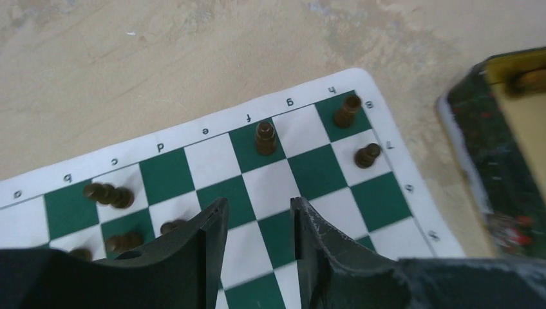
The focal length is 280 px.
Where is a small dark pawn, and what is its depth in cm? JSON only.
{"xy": [266, 136], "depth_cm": 19.0}
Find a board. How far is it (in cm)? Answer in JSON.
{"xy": [192, 163], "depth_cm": 21.7}
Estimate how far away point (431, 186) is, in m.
0.21
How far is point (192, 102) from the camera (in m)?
0.23
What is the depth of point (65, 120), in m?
0.23
